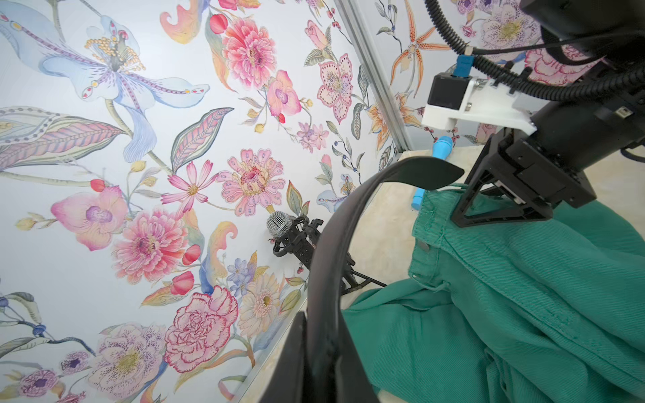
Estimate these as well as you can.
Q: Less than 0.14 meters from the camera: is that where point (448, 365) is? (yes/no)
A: no
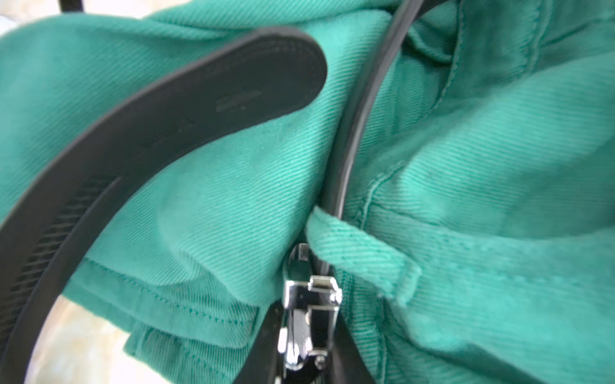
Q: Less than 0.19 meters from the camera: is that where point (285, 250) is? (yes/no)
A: yes
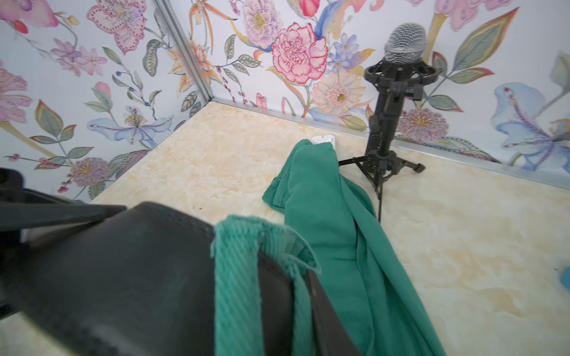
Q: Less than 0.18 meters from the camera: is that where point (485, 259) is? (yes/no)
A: no
